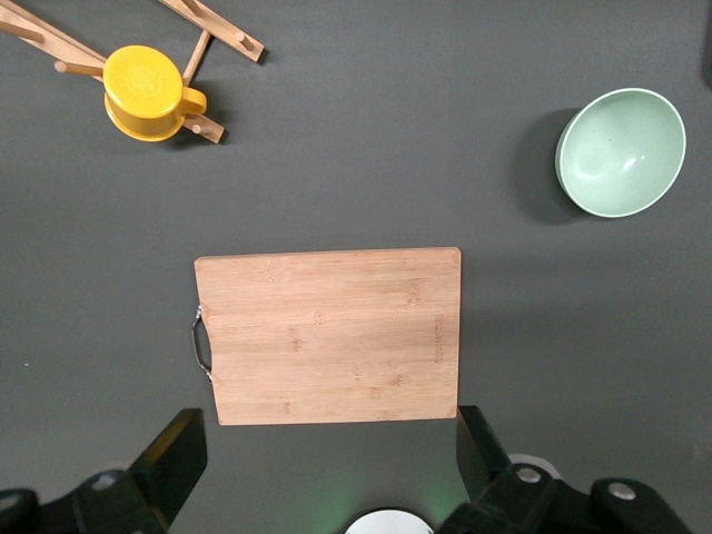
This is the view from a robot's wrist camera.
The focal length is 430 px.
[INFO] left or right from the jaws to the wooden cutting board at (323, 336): Left.
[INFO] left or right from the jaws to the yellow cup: Left.
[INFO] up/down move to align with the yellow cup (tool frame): Up by 200 mm.
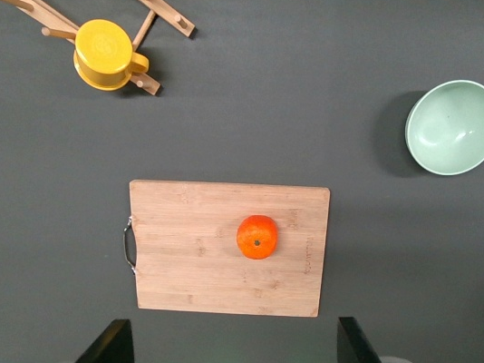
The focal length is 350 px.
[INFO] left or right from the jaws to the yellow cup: Left.
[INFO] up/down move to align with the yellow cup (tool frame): Up by 222 mm.
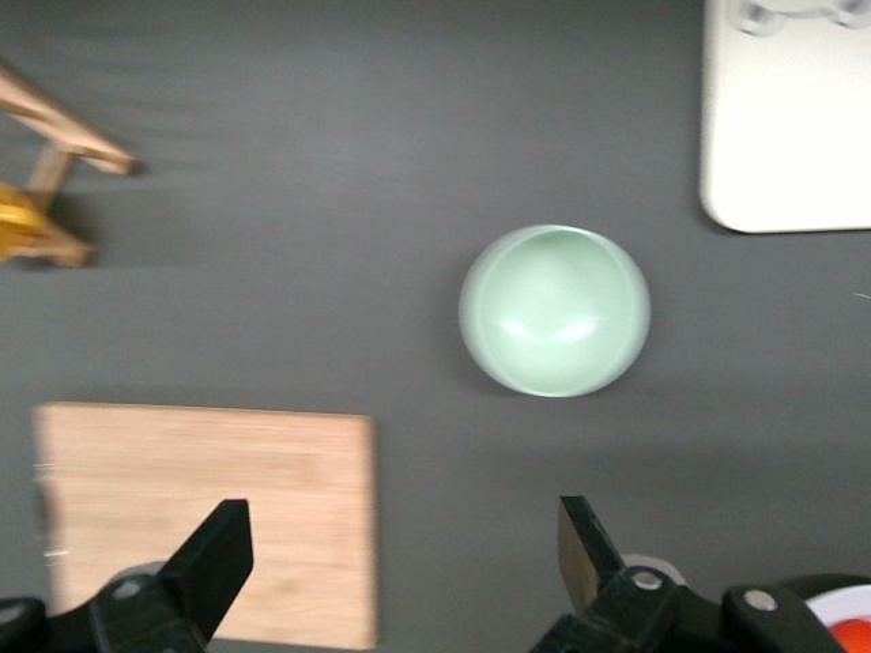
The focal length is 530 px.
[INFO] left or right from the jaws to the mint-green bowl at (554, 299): Right.
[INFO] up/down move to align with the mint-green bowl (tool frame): Up by 64 mm.
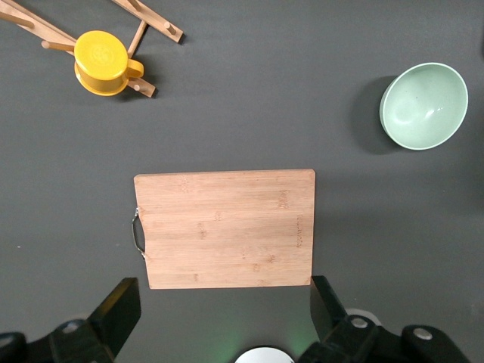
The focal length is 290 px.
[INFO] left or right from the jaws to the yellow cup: Left.
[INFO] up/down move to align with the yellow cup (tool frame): Up by 203 mm.
